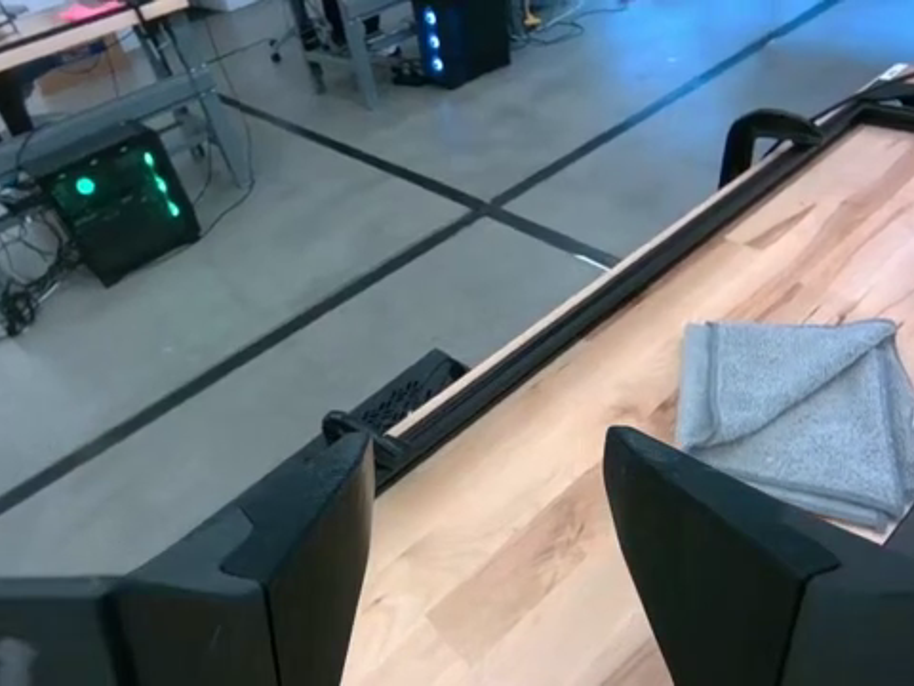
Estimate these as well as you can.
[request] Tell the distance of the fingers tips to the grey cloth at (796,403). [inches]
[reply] Approximately 16.3 in.
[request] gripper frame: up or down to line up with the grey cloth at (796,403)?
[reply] Down.
